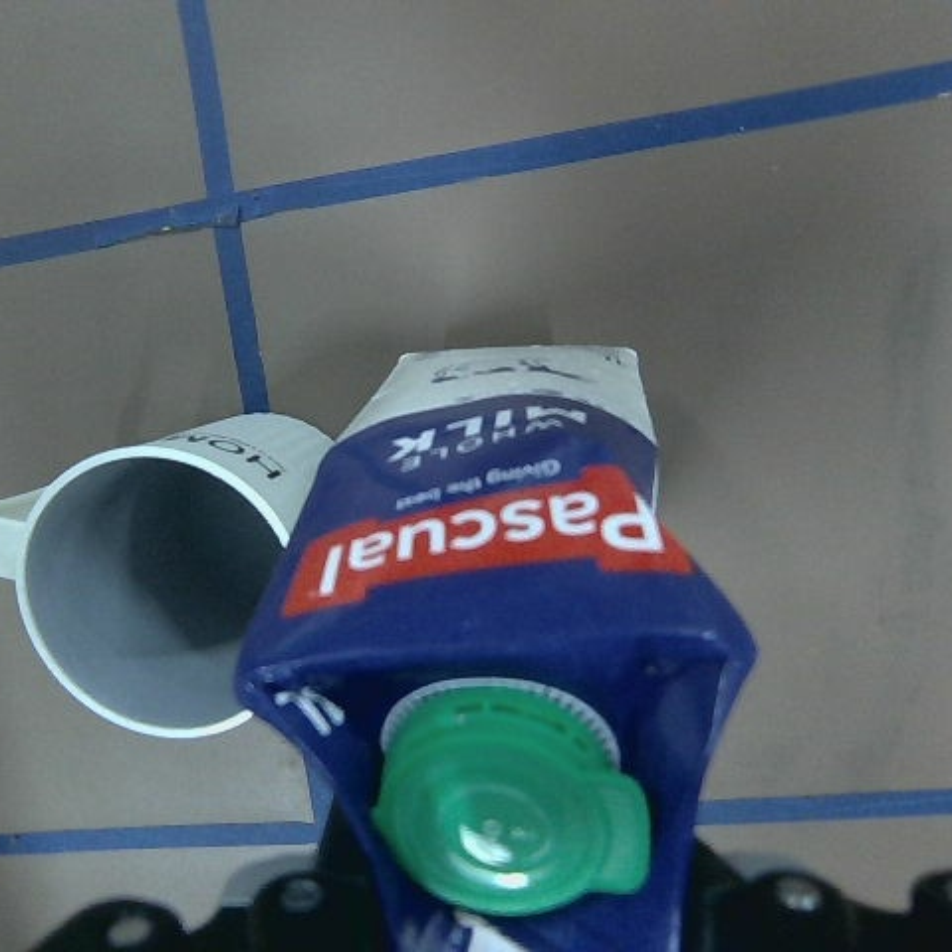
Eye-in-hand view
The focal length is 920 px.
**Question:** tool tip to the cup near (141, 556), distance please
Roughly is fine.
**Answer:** About 18 cm from the cup near (141, 556).

